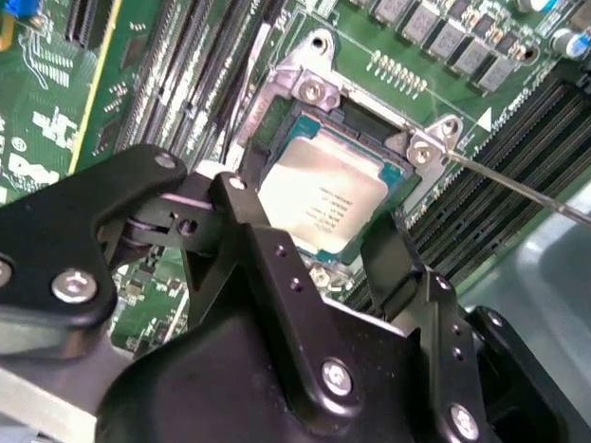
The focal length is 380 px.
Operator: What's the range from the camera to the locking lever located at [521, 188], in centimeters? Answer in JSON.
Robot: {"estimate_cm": 10.5}
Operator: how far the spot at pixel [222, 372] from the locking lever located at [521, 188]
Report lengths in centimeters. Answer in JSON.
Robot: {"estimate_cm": 9.3}
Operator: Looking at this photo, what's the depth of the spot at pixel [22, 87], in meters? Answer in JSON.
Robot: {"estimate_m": 0.131}
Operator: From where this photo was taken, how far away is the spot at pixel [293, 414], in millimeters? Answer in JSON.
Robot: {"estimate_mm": 61}
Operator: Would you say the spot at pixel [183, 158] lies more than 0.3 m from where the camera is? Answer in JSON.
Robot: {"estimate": false}
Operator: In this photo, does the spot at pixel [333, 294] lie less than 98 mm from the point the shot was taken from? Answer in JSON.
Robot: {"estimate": false}
